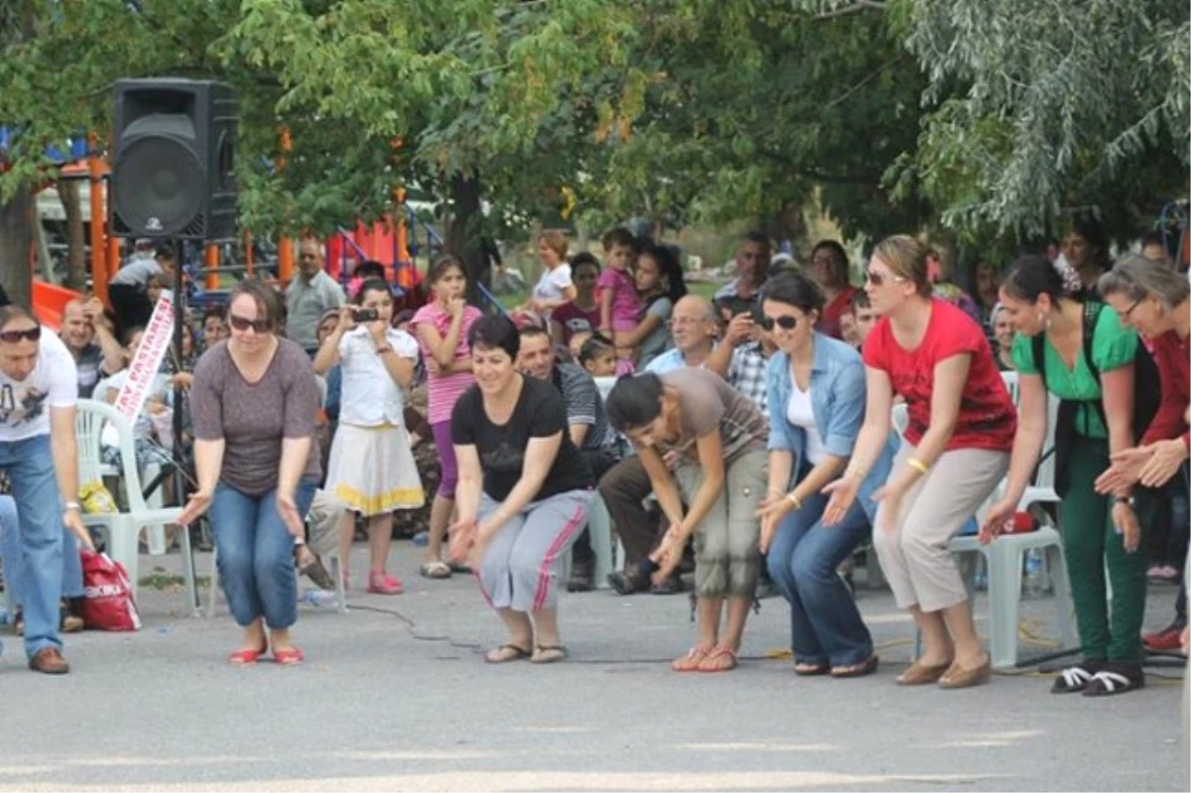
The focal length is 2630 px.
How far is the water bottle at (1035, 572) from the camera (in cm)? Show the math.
Edge pixels: (1036, 549), (1038, 595)
Physical span ≈ 24.4 cm
Span in pixels = √((1038 - 1036)² + (595 - 549)²) = 46 px
Distance from the camera = focal length × physical span / span in pixels = 2630 × 24.4 / 46 = 1395.0 cm
